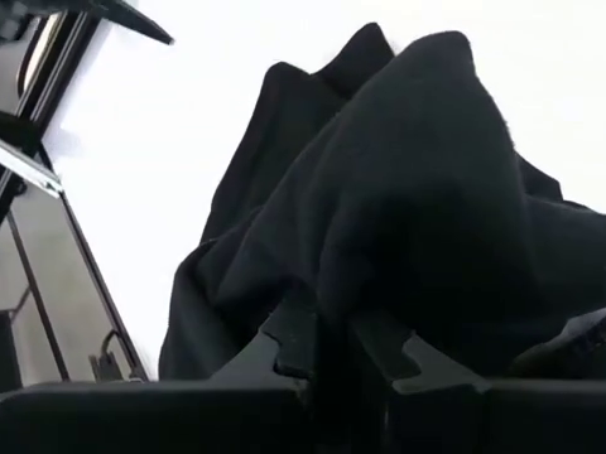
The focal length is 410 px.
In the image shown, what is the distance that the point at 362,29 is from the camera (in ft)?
0.932

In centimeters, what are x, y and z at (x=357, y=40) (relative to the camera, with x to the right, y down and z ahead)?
(3.8, -12.9, 28.5)

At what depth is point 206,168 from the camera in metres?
0.378

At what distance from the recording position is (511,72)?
0.791 ft

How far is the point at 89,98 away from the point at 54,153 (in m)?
0.100

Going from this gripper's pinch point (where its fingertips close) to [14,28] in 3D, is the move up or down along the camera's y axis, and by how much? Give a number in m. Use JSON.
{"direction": "up", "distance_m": 0.134}

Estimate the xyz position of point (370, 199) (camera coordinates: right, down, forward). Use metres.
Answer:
(0.016, -0.006, 0.098)

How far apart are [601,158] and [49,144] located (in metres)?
0.625

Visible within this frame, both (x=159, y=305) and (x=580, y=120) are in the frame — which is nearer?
(x=580, y=120)

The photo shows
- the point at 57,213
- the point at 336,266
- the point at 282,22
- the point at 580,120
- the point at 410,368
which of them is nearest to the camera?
the point at 410,368

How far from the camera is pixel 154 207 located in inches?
16.26

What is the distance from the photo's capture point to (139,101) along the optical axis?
45.0 centimetres

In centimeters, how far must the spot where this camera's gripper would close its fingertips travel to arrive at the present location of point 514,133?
18.5

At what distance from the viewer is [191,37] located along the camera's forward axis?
16.26 inches

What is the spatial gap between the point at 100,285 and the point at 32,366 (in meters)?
2.392

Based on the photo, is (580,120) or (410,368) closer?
(410,368)

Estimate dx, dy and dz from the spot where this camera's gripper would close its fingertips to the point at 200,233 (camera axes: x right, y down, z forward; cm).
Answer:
(-10.0, -1.3, 26.2)

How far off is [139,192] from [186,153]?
0.258ft

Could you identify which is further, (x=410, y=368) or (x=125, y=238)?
(x=125, y=238)

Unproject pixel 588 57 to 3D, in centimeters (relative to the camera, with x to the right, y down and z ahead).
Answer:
(15.0, -9.0, 22.2)

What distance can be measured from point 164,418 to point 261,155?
0.966ft

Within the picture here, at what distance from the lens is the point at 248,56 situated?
0.364m

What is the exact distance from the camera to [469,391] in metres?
0.040

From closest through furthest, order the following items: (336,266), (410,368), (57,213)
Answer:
(410,368) < (336,266) < (57,213)

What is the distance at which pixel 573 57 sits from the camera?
0.225m

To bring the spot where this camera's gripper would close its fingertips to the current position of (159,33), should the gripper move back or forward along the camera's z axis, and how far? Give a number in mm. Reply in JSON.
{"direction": "forward", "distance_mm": 163}

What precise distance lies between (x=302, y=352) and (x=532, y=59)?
242 mm
